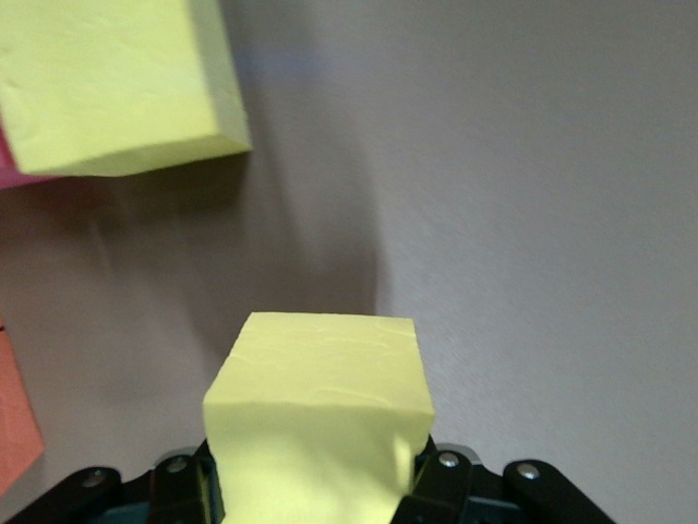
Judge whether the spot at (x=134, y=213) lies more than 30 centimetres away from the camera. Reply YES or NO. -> NO
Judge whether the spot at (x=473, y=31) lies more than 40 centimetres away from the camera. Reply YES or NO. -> NO
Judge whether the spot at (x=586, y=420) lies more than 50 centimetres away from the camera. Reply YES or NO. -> NO
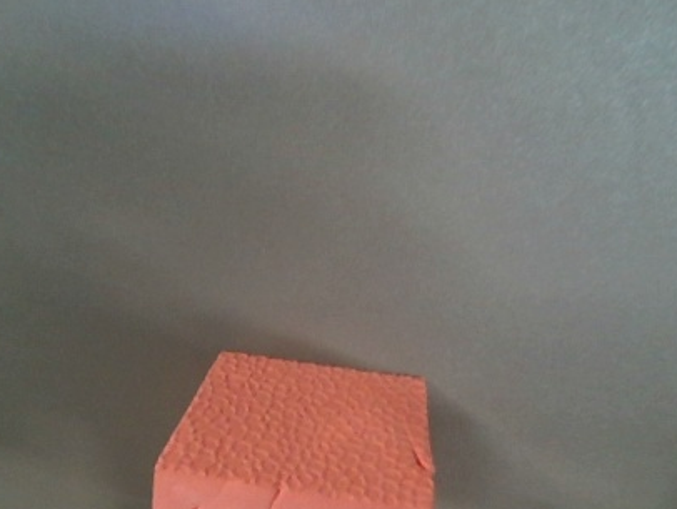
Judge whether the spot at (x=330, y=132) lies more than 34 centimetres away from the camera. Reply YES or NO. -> NO
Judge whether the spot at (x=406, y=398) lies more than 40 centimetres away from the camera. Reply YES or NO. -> NO
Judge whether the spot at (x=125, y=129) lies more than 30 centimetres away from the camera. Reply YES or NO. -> NO
